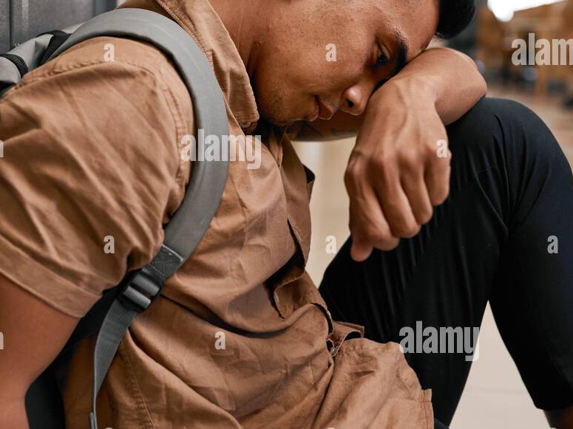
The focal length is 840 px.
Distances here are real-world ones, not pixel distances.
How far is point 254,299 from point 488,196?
1.13 ft

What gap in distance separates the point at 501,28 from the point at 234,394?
12.3 metres

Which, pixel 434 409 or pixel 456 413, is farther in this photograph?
pixel 456 413

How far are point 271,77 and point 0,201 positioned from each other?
36 centimetres

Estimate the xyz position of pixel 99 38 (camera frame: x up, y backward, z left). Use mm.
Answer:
(163, -761, 173)

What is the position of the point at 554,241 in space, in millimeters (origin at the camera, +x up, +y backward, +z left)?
(-33, -1053, -325)

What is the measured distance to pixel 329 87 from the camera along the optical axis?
3.01ft

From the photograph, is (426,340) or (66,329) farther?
(426,340)

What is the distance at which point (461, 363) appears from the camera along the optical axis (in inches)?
43.2

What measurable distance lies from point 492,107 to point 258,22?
340 millimetres

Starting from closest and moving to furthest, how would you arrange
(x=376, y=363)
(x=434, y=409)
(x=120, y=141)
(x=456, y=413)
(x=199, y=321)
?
(x=120, y=141) < (x=199, y=321) < (x=376, y=363) < (x=434, y=409) < (x=456, y=413)

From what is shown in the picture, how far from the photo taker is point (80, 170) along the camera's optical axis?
2.13 ft

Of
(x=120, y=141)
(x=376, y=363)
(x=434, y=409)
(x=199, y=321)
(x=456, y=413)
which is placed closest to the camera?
(x=120, y=141)

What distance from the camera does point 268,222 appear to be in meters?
0.85

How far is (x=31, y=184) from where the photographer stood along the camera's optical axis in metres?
0.65

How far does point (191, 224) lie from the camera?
0.74 meters

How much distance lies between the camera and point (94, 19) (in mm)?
812

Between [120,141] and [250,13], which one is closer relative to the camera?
[120,141]

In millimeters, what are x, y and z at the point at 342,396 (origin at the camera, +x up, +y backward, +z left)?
(-194, -913, -59)

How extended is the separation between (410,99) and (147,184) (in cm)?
32

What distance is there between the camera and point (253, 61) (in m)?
0.92

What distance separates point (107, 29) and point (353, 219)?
292 millimetres

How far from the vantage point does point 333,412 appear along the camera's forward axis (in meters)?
0.90
